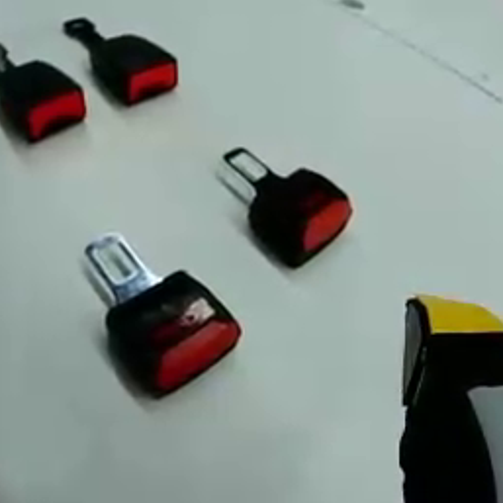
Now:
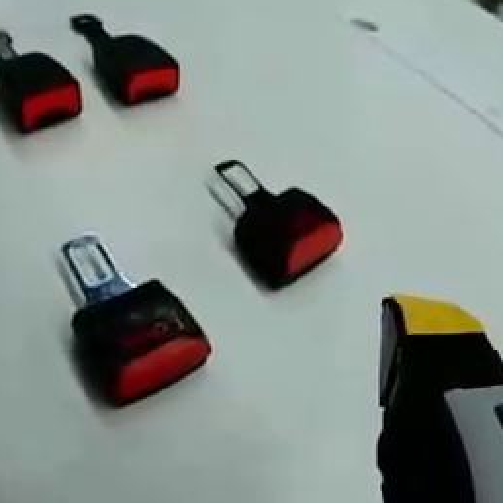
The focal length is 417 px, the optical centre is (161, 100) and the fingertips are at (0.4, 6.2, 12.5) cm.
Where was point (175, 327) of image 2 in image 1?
[205, 315]
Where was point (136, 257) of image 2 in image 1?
[157, 252]
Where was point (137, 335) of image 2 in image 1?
[169, 326]
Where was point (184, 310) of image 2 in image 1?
[213, 297]
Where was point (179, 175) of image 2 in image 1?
[188, 167]
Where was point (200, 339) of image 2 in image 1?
[230, 324]
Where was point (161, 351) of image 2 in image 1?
[194, 339]
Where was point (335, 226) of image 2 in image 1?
[345, 202]
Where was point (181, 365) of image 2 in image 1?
[214, 350]
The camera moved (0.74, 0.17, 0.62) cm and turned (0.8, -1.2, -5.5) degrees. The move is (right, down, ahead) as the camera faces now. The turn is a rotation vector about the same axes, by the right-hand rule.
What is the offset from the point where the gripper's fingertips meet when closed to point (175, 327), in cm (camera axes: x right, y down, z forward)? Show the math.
Same point in image 1: (205, 315)
Lens distortion: significant, but it mostly cancels in the depth
Without the rotation = (205, 315) rotated by (-0.8, 1.2, 5.5) degrees = (193, 327)
Shift in x = 193 - 175 = 18 px
Pixels from centre = 193 - 161 = 32 px
Depth = (focal length · move right - pixels from centre · move ahead) / shift = (417 · 0.74 - 32 · 0.62) / 18 = (308.58 - 19.84) / 18 = 288.74 / 18 = 16.0 cm
Right of the camera ≈ 0.6 cm
Down from the camera ≈ 9.7 cm
Offset = (right, down, depth) - fingertips = (0.6, 9.7, 16.0) - (0.4, 6.2, 12.5) = (0.2, 3.5, 3.5) cm
Is that point where the fingertips would close? no
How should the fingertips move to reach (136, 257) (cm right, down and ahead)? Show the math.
Same point in image 1: (157, 252)
Lens distortion: small
Without the rotation = (157, 252) rotated by (-0.8, 1.2, 5.5) degrees = (151, 258)
Shift in x = 151 - 136 = 15 px
Pixels from centre = 151 - 161 = -10 px
Depth = (focal length · move right - pixels from centre · move ahead) / shift = (417 · 0.74 - (-10) · 0.62) / 15 = (308.58 - (-6.2)) / 15 = 314.78 / 15 = 21.0 cm
Right of the camera ≈ -1.4 cm
Down from the camera ≈ 8.3 cm
Offset = (right, down, depth) - fingertips = (-1.4, 8.3, 21.0) - (0.4, 6.2, 12.5) = (-1.8, 2.1, 8.5) cm
Is that point where the fingertips would close? no
